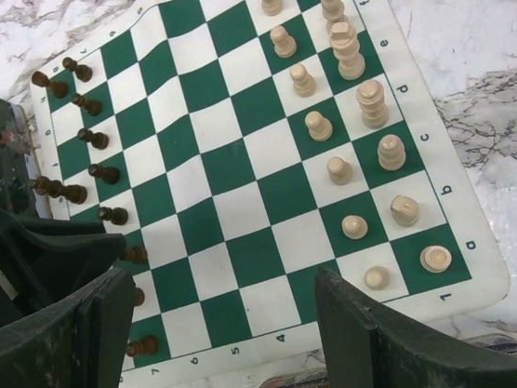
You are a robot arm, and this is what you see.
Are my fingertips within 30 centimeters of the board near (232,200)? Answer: Yes.
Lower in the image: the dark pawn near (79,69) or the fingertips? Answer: The fingertips.
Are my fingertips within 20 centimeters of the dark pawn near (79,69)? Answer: No.
